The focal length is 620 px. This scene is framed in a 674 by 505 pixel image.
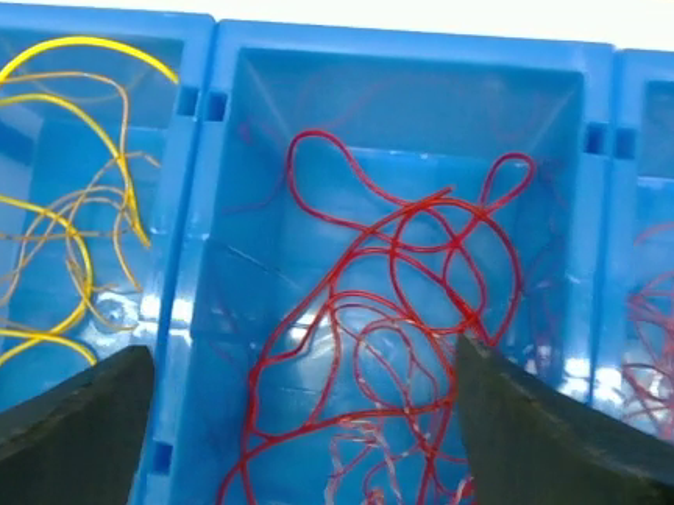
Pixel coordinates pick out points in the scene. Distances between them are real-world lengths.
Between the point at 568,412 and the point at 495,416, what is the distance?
0.063ft

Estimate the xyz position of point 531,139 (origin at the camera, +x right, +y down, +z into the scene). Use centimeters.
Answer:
(9.1, -5.3, 29.2)

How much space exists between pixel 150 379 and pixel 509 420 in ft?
0.27

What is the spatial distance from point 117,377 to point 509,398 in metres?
0.07

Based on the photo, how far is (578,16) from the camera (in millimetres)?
355

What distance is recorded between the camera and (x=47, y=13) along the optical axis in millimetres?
250

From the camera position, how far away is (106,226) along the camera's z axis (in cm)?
34.4

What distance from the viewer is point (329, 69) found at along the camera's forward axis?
252 millimetres

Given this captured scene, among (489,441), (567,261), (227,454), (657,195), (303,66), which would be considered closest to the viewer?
(489,441)

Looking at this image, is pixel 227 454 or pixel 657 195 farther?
pixel 657 195

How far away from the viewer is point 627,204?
0.729 feet

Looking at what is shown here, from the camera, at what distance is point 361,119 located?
30.0cm

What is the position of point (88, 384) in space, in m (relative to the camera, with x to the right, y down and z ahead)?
(-0.045, 0.024, 0.110)

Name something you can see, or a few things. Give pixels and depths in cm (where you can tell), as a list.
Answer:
- blue bin (211, 53): 24.4 cm
- cables (403, 271)

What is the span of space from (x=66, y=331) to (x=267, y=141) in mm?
158

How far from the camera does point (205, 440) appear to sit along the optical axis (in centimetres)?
25.3

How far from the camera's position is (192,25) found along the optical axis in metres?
0.24

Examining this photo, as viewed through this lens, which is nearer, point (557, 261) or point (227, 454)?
point (557, 261)
